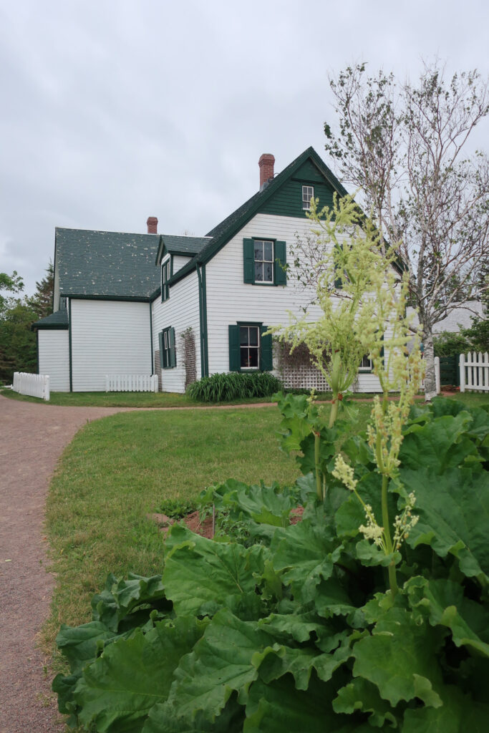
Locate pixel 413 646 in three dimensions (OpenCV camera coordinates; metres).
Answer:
(0.33, 0.55, 0.94)

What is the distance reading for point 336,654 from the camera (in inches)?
42.7

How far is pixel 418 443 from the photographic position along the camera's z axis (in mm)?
1286

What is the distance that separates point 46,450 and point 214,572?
22.5 feet

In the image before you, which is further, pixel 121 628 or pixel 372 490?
pixel 121 628

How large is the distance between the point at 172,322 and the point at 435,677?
18054mm

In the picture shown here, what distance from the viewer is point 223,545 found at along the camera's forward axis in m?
1.55

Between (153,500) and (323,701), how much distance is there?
3463 millimetres

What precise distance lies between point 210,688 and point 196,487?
3647mm

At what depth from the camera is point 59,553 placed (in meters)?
3.46

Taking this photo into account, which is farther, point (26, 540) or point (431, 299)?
point (431, 299)

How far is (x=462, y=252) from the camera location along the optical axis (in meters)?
10.5

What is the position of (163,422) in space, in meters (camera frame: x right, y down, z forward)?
(-1.59, 1.10, 9.37)

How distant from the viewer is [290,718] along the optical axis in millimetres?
1025

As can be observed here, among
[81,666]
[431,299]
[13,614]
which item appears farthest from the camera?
[431,299]

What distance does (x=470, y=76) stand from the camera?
10047 millimetres

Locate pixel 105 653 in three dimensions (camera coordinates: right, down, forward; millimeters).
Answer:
(-388, 801, 1335)

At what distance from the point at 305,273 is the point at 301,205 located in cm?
474

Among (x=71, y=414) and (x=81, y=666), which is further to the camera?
(x=71, y=414)

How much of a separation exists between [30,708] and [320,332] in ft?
6.27

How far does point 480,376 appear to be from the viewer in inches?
567

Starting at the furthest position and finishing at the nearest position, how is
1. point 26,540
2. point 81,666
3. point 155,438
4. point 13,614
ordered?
1. point 155,438
2. point 26,540
3. point 13,614
4. point 81,666

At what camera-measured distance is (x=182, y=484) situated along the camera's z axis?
4844 millimetres
